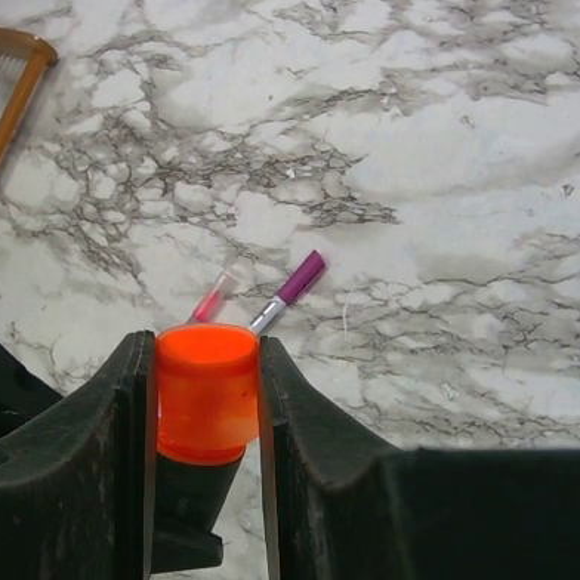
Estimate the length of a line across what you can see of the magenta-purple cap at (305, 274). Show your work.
Physical span: about 4.1 cm
Edges: (283, 301), (321, 256)
Span in the image = sqrt((321 - 283)^2 + (301 - 256)^2) = 59 px
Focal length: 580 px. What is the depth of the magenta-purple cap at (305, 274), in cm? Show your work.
Distance from the camera = focal length * physical span / span in the image = 580 * 4.1 / 59 = 40.3 cm
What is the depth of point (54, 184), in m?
0.541
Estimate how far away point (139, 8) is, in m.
0.556
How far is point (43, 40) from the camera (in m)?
0.600
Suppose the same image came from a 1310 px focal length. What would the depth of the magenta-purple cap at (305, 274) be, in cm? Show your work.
Distance from the camera = focal length * physical span / span in the image = 1310 * 4.1 / 59 = 91.0 cm
